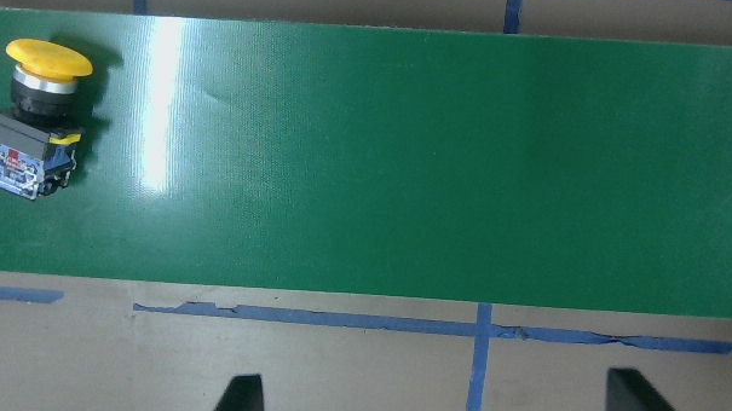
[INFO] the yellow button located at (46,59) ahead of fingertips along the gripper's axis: 0.141 m.
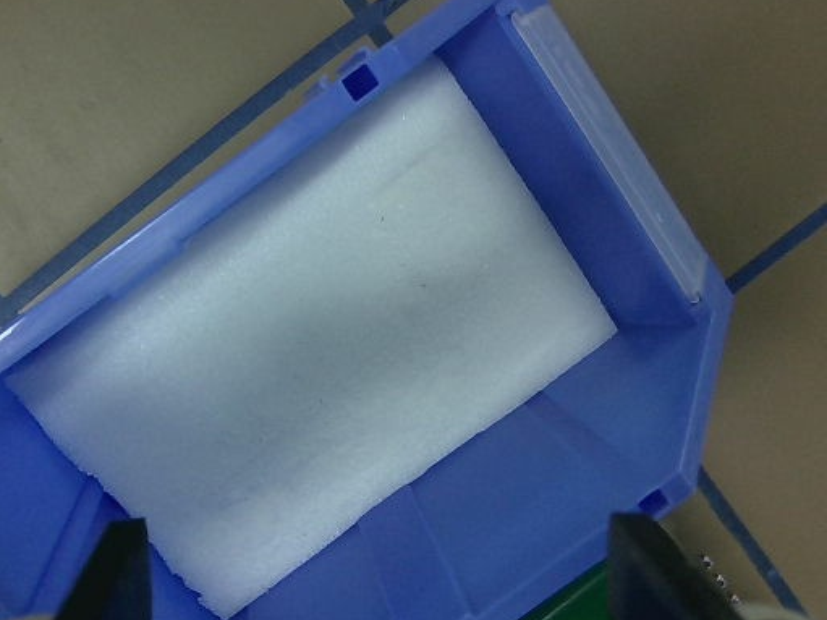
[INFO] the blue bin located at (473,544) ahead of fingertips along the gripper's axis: 0.148 m.
